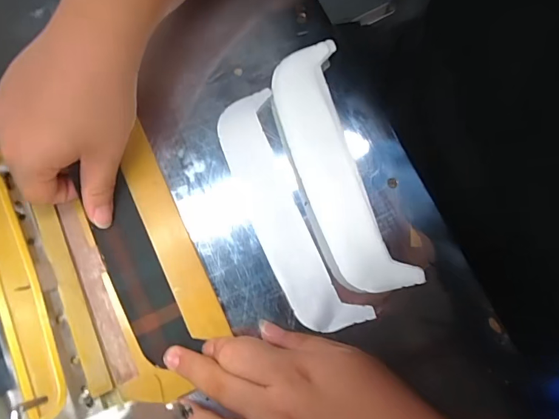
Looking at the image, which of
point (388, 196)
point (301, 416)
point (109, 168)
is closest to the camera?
point (301, 416)

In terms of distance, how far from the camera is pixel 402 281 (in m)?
0.300

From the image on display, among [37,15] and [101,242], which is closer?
[101,242]

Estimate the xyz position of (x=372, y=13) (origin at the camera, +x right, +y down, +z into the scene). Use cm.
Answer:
(22.6, -48.6, 104.0)

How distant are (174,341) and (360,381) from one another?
12.9cm

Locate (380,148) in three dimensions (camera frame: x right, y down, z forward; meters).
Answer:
(0.081, -0.050, 0.342)

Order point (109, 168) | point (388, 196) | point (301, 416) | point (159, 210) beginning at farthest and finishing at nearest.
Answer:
point (388, 196), point (159, 210), point (109, 168), point (301, 416)

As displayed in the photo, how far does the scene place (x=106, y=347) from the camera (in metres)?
0.281

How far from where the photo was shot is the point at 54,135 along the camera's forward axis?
0.237m

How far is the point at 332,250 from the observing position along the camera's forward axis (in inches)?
12.16

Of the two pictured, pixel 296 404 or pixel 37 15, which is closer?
pixel 296 404

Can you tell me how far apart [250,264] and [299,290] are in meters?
0.041

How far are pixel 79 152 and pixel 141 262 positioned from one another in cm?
9.2

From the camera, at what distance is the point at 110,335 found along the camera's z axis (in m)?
0.282

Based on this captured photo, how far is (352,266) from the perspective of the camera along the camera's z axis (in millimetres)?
304

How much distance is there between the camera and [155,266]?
295 mm

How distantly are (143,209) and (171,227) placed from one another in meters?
0.025

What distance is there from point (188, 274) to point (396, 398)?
15.6cm

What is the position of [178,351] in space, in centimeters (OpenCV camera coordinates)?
(-7.1, 9.9, 27.8)

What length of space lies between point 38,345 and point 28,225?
3.46 inches

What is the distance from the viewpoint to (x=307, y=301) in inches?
11.97

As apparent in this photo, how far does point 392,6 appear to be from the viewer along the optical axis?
42.69 inches

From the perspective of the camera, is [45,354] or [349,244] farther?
[349,244]
